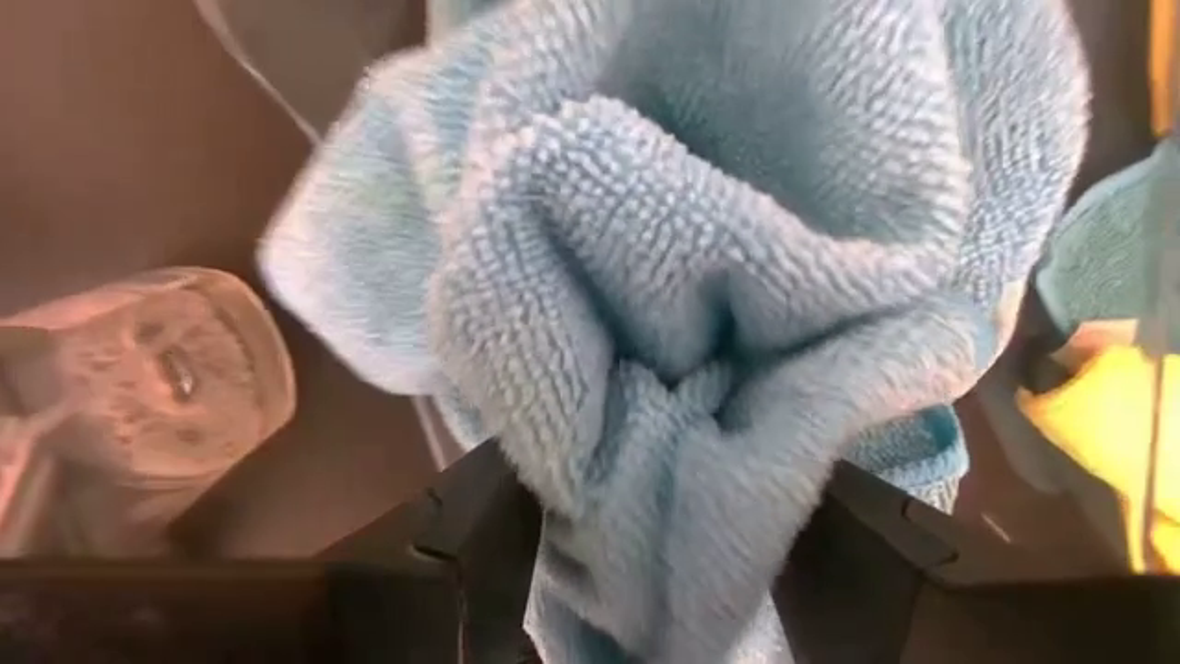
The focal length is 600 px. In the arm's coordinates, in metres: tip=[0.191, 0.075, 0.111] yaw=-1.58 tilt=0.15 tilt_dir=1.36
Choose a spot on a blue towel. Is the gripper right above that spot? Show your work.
Blue towel: at (701, 277)
Going straight down, the gripper lands at: (650, 437)
Error right in the picture ~ 0.007 m
Error up in the picture ~ 0.035 m
Picture right, in the arm's axes = (cos(yaw), sin(yaw)) = (cos(-1.58), sin(-1.58)) = (-0.009, -1.000)
Picture up, in the arm's axes = (-sin(yaw), cos(yaw)) = (1.000, -0.009)
Move = error right * picture right + error up * picture up = 0.007 * (-0.009, -1.000) + 0.035 * (1.000, -0.009) = (0.035, -0.007) m
Target = tip + move = (0.191, 0.075) + (0.035, -0.007) = (0.226, 0.068) m
Length of the move = sqrt(0.035**2 + (-0.007)**2) = 0.036 m
Lined up (within 0.02 m)? 0.036 >= 0.02, so no
